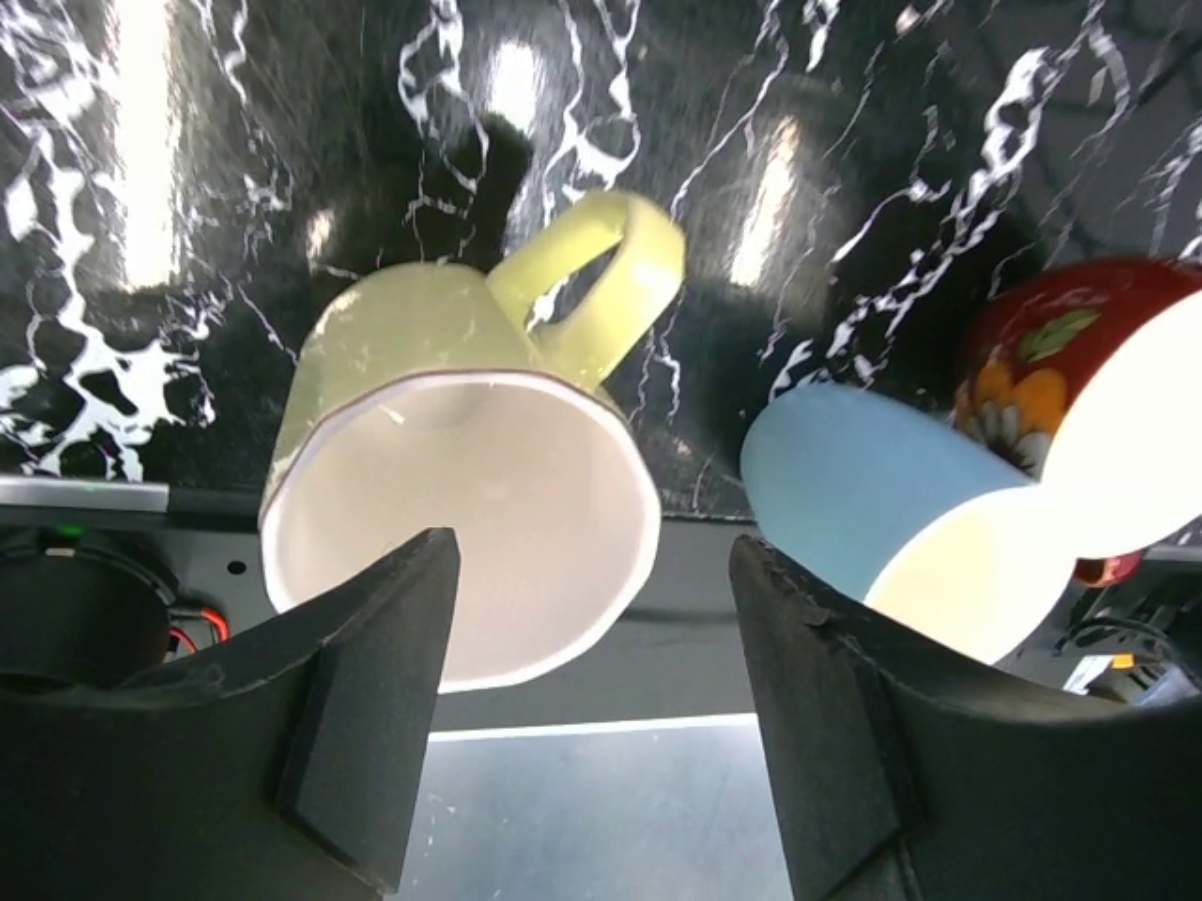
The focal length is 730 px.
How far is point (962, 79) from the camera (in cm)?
25.2
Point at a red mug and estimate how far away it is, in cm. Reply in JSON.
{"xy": [1078, 365], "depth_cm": 23.4}
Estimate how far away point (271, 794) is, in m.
0.069
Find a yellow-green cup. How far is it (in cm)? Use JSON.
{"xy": [436, 413], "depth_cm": 24.0}
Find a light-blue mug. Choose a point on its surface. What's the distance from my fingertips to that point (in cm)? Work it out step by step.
Where the fingertips would meet: at (594, 552), depth ~ 14.9 cm
Light-blue mug: at (898, 511), depth ~ 21.6 cm
Ahead = object depth - fingertip depth = 21.6 - 14.9 = 6.7 cm
Right of the fingertips ~ 8.9 cm
Down from the fingertips ~ -0.3 cm
Total distance = sqrt(ahead**2 + right**2 + down**2) = sqrt(6.7**2 + 8.9**2 + (-0.3)**2) = 11.1 cm
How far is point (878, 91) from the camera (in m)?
0.246
